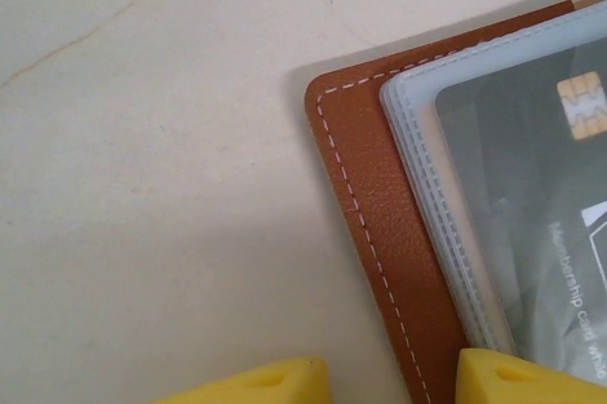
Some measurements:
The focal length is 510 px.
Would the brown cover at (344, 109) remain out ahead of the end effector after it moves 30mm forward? Nope.
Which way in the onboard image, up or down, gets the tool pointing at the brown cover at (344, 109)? Up.
